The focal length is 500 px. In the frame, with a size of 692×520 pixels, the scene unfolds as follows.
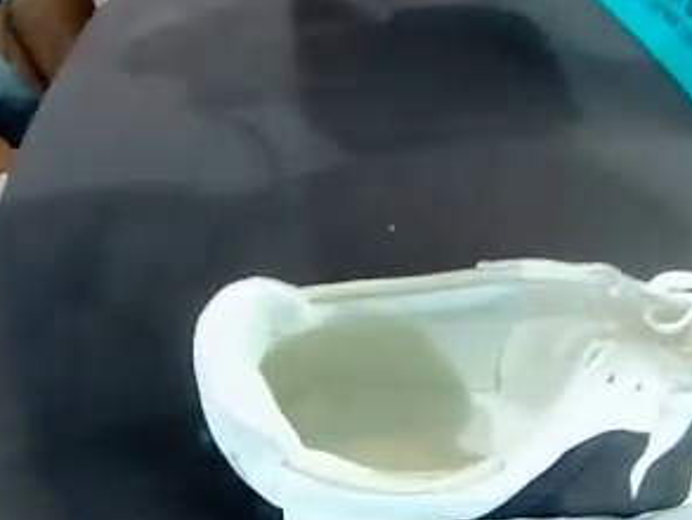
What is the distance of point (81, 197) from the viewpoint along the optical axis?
14.05 inches

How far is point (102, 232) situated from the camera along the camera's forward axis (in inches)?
12.93

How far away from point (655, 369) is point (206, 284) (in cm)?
23.9

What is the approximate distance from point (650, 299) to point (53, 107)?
0.56 m

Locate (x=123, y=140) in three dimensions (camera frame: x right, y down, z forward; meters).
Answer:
(-0.190, -0.111, 0.391)

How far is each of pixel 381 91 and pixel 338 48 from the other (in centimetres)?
8.7

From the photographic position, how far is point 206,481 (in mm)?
219

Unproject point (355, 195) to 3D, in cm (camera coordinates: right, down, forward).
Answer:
(0.5, -4.2, 31.7)

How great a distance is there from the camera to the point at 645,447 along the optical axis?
13.1cm

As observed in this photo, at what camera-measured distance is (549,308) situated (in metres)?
0.15

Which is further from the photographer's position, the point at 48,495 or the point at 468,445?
the point at 48,495

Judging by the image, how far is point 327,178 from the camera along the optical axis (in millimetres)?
328

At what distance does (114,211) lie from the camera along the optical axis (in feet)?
1.11

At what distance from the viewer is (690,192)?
30.3cm

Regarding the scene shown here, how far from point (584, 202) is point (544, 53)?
0.654 ft

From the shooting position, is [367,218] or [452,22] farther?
[452,22]
